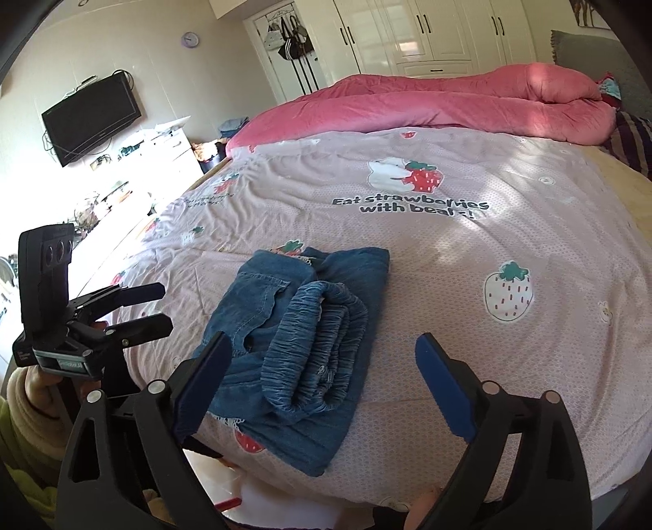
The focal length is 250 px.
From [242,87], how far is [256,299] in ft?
10.487

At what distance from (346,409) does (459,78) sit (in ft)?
4.369

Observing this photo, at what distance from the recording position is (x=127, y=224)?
1.179m

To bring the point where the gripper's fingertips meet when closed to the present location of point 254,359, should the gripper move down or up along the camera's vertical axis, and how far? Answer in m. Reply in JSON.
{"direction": "down", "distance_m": 0.037}

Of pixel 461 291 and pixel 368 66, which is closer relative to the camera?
pixel 461 291

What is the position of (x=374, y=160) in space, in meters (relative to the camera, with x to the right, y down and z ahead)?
(0.109, -0.234, 0.496)

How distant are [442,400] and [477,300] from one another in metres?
0.166

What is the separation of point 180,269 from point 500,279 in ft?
1.682

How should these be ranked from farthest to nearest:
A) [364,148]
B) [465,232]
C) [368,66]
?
1. [368,66]
2. [364,148]
3. [465,232]

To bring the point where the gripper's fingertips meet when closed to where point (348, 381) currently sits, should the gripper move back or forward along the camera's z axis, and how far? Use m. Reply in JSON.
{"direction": "forward", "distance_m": 0.050}

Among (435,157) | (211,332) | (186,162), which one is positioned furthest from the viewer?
(186,162)

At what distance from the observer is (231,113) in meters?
2.266

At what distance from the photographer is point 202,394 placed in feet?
0.247

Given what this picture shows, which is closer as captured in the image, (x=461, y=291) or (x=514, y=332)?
(x=514, y=332)

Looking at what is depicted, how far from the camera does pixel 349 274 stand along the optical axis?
0.815ft

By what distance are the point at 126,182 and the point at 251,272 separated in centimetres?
162.6

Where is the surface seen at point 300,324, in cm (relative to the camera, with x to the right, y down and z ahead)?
(-1.7, 4.1, 18.1)

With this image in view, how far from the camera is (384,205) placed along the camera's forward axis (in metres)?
0.373

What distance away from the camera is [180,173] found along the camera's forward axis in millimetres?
1511

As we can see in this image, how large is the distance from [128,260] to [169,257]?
0.222m

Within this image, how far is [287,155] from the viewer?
693 millimetres

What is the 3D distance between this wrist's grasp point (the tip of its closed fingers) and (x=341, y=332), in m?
0.074

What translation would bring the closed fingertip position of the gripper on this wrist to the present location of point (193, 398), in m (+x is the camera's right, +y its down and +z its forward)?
(-0.046, 0.008, -0.061)

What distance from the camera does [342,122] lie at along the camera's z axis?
684mm

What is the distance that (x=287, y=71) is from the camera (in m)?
2.597

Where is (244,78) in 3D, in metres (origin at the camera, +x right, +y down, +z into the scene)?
(-0.985, -2.355, 2.328)

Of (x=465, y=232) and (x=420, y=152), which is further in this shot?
(x=420, y=152)
